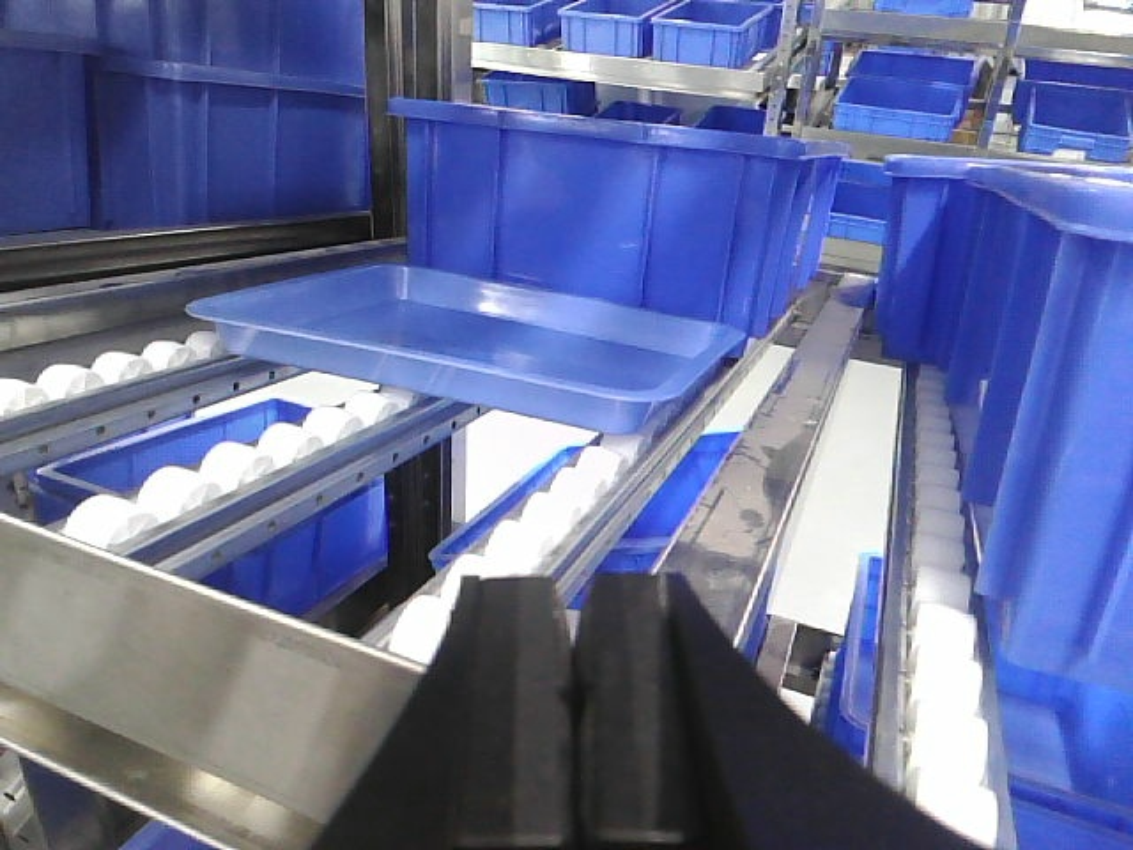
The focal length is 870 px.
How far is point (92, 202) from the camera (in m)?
0.841
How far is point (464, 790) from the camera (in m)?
0.072
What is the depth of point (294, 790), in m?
0.281
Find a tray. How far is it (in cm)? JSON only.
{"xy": [480, 339], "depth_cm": 65.9}
